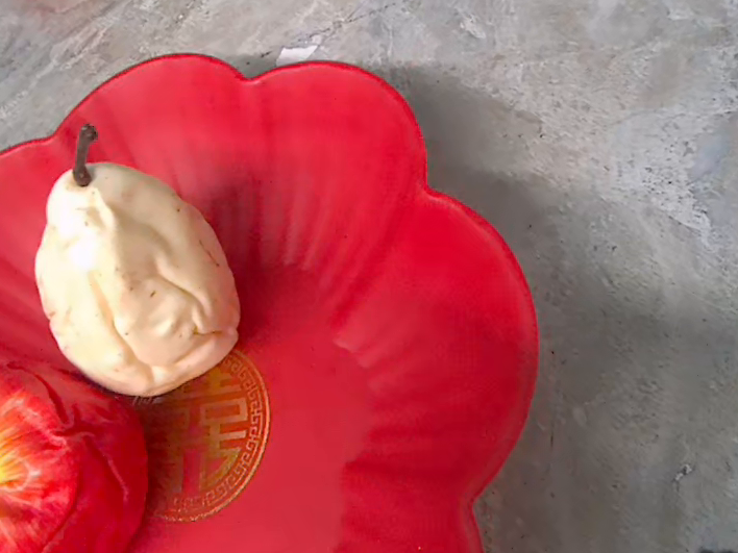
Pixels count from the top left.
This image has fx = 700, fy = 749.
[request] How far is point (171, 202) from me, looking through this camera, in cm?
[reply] roughly 23.0 centimeters
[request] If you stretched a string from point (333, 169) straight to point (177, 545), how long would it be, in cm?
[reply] roughly 13.4 centimeters
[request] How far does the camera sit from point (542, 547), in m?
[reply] roughly 0.222 meters
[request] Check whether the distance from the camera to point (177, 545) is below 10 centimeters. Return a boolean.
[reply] false
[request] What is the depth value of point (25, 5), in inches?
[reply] roughly 16.0 inches
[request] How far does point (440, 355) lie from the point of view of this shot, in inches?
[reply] roughly 8.9 inches
